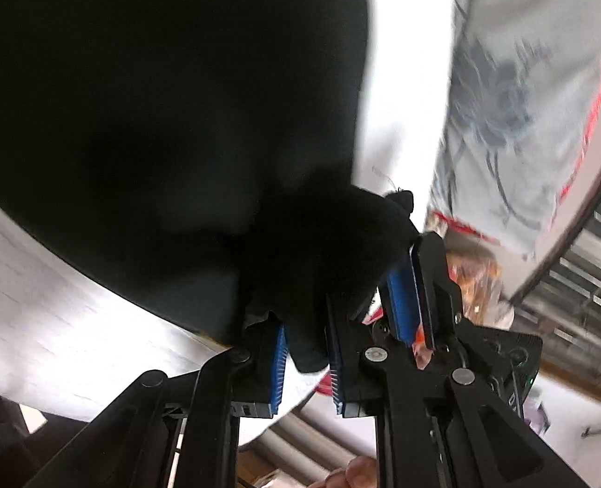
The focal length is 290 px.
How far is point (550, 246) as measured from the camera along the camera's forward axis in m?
0.78

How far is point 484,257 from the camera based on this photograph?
102.1cm

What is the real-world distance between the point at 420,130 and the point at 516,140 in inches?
7.84

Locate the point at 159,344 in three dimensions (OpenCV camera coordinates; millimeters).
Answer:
(-79, 57, 141)

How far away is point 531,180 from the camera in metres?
0.36

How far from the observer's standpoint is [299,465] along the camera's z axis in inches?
57.03

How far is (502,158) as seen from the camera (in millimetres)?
367

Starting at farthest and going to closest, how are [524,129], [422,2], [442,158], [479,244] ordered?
[479,244] > [442,158] > [524,129] > [422,2]

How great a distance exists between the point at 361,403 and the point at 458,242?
3.938 feet

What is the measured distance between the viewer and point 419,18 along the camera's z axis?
175mm

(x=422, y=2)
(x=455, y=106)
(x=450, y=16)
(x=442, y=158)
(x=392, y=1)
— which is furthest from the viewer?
(x=442, y=158)

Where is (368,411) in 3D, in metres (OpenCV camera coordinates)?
(0.018, 0.045, 0.066)

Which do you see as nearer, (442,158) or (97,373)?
(97,373)

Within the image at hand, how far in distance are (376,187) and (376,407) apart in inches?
8.68

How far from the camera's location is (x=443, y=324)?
0.435 feet

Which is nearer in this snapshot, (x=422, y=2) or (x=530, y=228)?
(x=422, y=2)

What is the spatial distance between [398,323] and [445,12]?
33.8cm

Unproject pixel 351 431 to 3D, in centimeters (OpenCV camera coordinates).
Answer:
(30.9, 119.6, 152.1)

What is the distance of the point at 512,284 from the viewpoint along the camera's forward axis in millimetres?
994

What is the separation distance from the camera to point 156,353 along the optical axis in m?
0.14

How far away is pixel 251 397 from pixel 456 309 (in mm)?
110

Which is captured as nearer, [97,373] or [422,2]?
[97,373]

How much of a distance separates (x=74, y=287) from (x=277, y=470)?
204.2 centimetres
